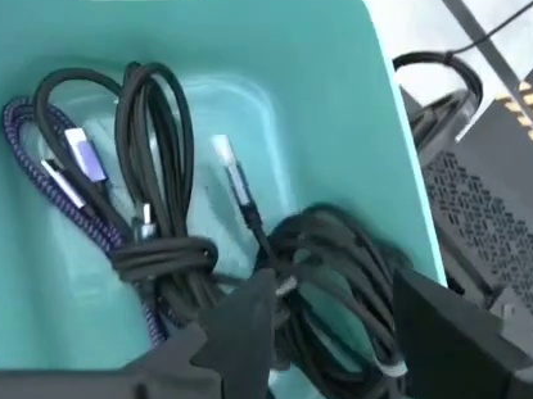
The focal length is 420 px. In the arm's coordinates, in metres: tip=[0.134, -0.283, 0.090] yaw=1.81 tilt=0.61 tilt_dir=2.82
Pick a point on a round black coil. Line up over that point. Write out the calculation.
Round black coil: pixel (343, 289)
Where the gripper would land: (244, 280)
Error right in the picture ≈ 0.024 m
Error up in the picture ≈ -0.003 m
Picture right, in the arm's axes = (cos(yaw), sin(yaw)) = (cos(1.81), sin(1.81)) = (-0.237, 0.972)
Picture up, in the arm's axes = (-sin(yaw), cos(yaw)) = (-0.972, -0.237)
Move = error right × picture right + error up × picture up = 0.024 × (-0.237, 0.972) + (-0.003) × (-0.972, -0.237) = (-0.003, 0.024) m
Goal = tip + move = (0.134, -0.283) + (-0.003, 0.024) = (0.131, -0.259) m
Distance to move = √((-0.003)² + 0.024²) = 0.024 m
Lined up before the move (within 0.02 m)? 0.024 ≥ 0.02, so no
